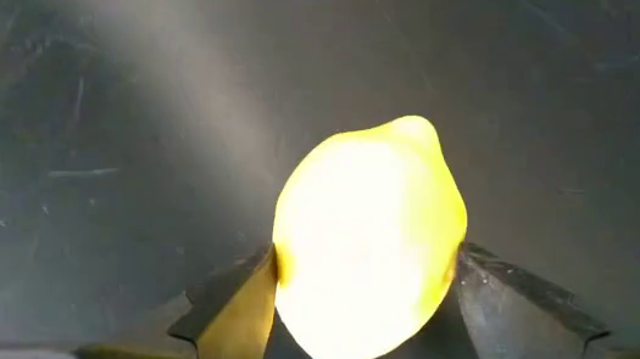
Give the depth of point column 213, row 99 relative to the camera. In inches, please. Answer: 6.2
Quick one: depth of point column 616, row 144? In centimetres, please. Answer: 14.7
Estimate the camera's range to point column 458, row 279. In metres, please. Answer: 0.100
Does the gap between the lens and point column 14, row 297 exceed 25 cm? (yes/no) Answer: No
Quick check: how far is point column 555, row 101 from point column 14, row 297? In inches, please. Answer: 8.4
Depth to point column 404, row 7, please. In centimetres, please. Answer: 16.4
